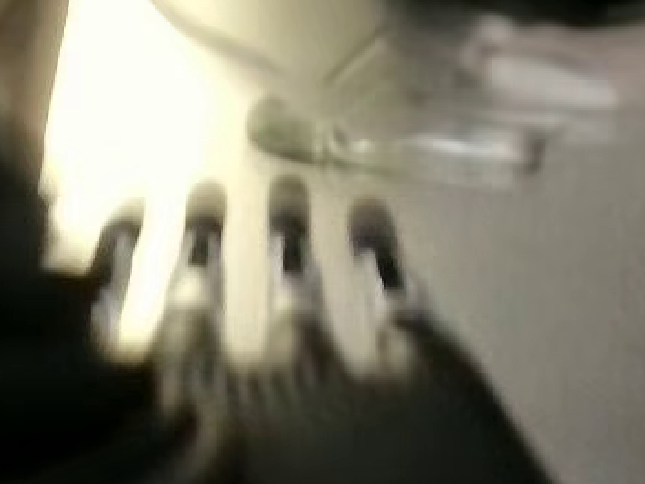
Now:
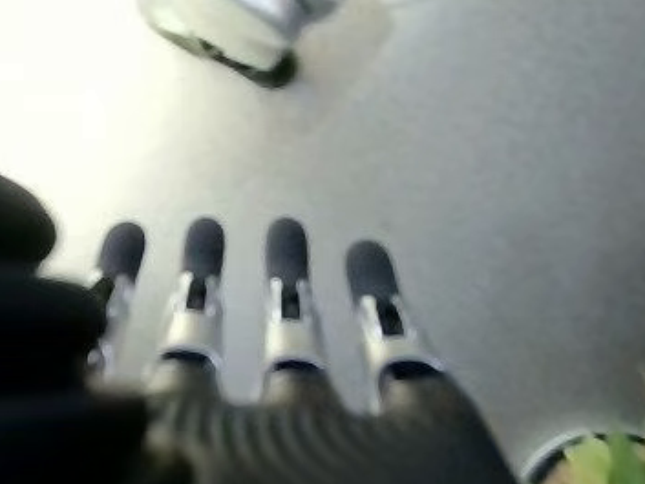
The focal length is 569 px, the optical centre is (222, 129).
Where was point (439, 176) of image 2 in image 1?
[597, 224]
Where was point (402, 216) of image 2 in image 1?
[574, 277]
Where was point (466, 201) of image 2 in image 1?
[638, 243]
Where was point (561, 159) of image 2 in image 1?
out of view
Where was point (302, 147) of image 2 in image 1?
[439, 233]
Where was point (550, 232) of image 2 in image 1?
out of view
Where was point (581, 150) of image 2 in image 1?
out of view
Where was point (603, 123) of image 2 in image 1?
out of view
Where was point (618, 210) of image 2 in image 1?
out of view
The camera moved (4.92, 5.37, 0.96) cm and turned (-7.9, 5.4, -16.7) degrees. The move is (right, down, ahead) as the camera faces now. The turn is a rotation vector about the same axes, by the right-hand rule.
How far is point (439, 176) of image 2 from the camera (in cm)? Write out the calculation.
In image 1: (597, 224)
Lens distortion: too large to triangulate
Depth ≈ 58.5 cm
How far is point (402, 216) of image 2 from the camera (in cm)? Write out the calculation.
In image 1: (574, 277)
Lens distortion: too large to triangulate
Depth ≈ 58.7 cm
